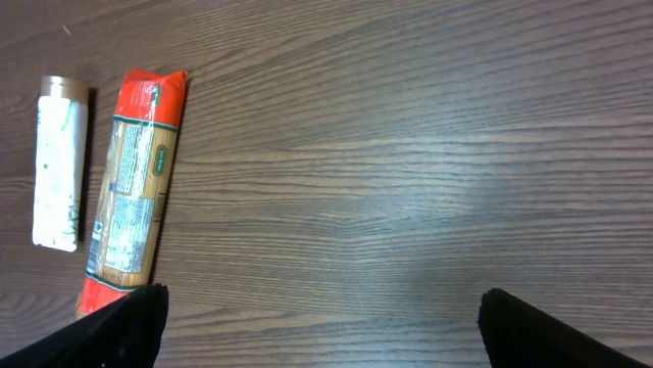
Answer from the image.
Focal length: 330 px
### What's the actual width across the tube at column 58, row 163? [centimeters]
6.3cm

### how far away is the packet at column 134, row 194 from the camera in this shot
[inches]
14.1in

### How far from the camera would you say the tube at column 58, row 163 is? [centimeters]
40.3cm

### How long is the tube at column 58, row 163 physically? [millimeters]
215mm

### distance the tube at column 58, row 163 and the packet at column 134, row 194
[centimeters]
13.2cm

